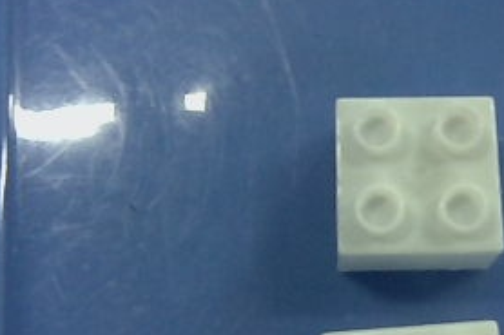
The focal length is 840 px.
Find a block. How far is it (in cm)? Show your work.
Pixel: (419, 192)
Edges: (418, 99), (420, 269)
Span in the image = sqrt((420 - 418)^2 + (269 - 99)^2) = 170 px
Real span ≈ 3.4 cm
Distance = focal length * real span / span in the image = 840 * 3.4 / 170 = 16.8 cm
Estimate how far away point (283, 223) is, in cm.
18.2
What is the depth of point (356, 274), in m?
0.179
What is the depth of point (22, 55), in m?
0.191
